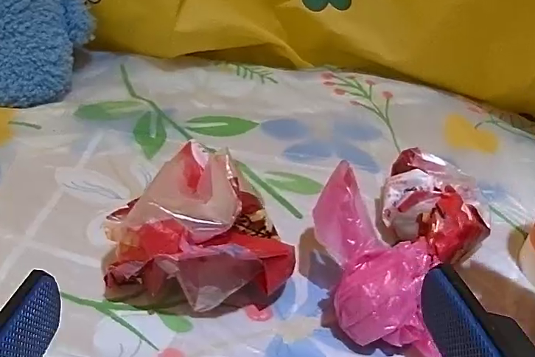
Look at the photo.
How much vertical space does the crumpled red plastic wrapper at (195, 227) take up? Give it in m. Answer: It's 0.065 m tall.
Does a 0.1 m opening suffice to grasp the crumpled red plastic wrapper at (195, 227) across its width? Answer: Yes
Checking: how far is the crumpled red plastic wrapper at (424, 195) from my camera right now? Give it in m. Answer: It's 0.261 m away.
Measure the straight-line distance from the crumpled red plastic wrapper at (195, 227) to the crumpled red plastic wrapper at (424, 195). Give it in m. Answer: Estimated: 0.157 m.
